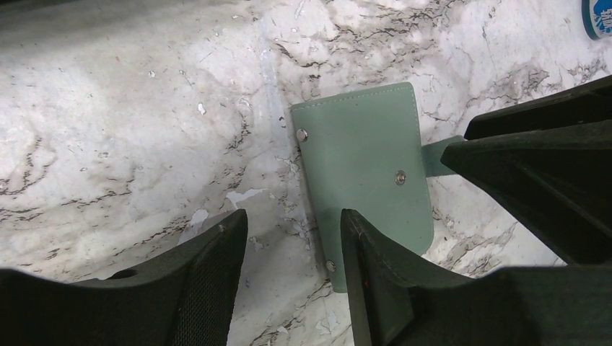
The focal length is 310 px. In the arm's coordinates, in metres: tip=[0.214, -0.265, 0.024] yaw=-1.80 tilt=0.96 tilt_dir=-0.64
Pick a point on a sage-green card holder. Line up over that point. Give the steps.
Sage-green card holder: pixel (358, 125)
Where the gripper would land: (279, 212)
Offset right in the picture ~ 0.038 m
Offset up in the picture ~ 0.046 m
Picture right, in the arm's axes = (cos(yaw), sin(yaw)) = (cos(-1.80), sin(-1.80)) = (-0.227, -0.974)
Picture up, in the arm's axes = (-sin(yaw), cos(yaw)) = (0.974, -0.227)
Move = offset right * picture right + offset up * picture up = 0.038 * (-0.227, -0.974) + 0.046 * (0.974, -0.227) = (0.036, -0.047) m
Target = tip + move = (0.214, -0.265) + (0.036, -0.047) = (0.250, -0.312) m
Distance to move = sqrt(0.036**2 + (-0.047)**2) = 0.059 m
Lined up before moving (within 0.02 m)? 0.059 >= 0.02, so no
